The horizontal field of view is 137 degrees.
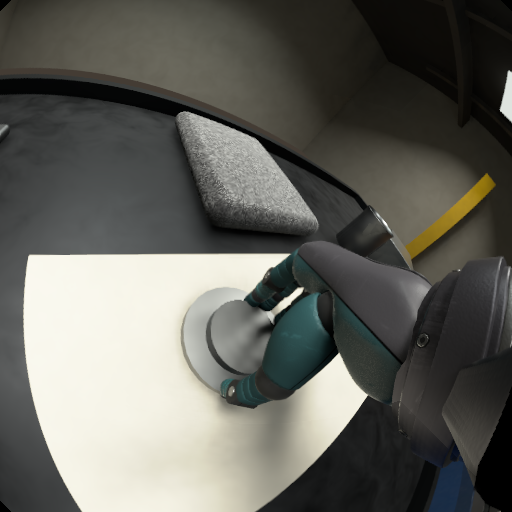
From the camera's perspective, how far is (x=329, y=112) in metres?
5.116

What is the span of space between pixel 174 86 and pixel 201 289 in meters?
4.822

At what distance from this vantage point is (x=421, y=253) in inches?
152.30

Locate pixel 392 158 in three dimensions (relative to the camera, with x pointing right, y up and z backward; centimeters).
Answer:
(343.1, 245.1, -421.9)

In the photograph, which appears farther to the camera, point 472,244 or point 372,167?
point 372,167

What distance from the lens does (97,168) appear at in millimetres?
187

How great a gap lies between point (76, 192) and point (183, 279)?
0.147 metres

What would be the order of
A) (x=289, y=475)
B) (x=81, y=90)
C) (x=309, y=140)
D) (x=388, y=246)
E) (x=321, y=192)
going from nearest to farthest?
(x=289, y=475), (x=81, y=90), (x=388, y=246), (x=321, y=192), (x=309, y=140)

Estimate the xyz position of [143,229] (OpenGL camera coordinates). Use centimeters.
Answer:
(-10.9, 2.6, -18.7)

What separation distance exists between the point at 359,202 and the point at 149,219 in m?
1.123

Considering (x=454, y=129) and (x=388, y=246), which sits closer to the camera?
(x=388, y=246)

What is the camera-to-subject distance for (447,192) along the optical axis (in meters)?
3.293

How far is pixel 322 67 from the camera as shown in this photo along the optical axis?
12.124 feet

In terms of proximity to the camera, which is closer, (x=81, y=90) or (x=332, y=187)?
(x=81, y=90)

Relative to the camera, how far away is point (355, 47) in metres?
3.191

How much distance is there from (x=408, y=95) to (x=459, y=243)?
4057 mm

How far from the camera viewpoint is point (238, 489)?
0.088 meters

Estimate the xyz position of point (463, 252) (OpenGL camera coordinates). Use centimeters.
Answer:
(452.3, 7.6, -309.1)

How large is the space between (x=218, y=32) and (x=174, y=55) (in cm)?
95.4

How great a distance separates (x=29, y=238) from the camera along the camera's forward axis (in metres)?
0.104

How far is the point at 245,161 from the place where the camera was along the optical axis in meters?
0.327

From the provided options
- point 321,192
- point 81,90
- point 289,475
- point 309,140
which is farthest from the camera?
point 309,140

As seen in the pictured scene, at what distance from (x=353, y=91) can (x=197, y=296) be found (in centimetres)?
721.8
